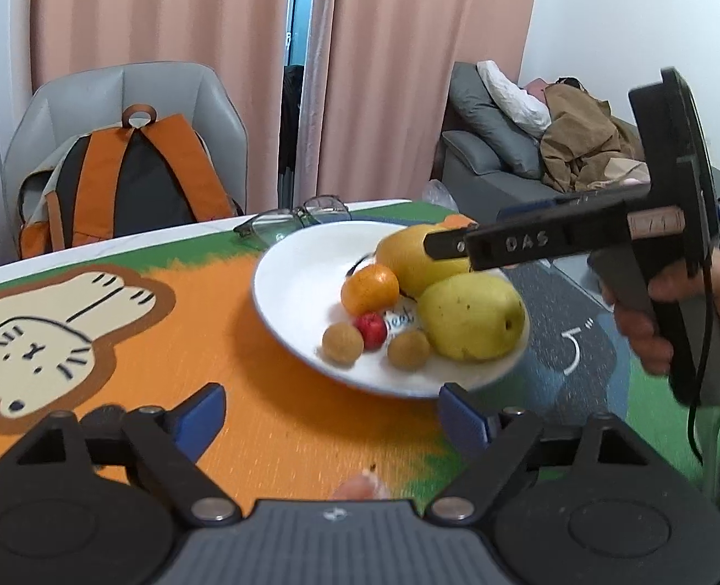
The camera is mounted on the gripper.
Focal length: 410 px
Am I right that the sofa seen at (531, 162) is closer to the camera than the small red fruit seen at (372, 330), or not? Reply YES or NO.
NO
Am I right that the spot at pixel (503, 367) is closer to the camera than the white plate seen at (294, 277), or not? Reply YES or NO.
YES
Am I right that the spot at pixel (138, 207) is closer to the camera than the spot at pixel (357, 334), or not? Reply YES or NO.
NO
Am I right that the spot at pixel (188, 92) is closer to the camera than the orange backpack seen at (129, 189), or not? Reply YES or NO.
NO
Am I right that the spot at pixel (261, 87) is closer to the camera than the spot at pixel (199, 420), or not? Reply YES or NO.
NO
Tell me the distance from the camera to the spot at pixel (85, 208). [meters] Number only.
0.492
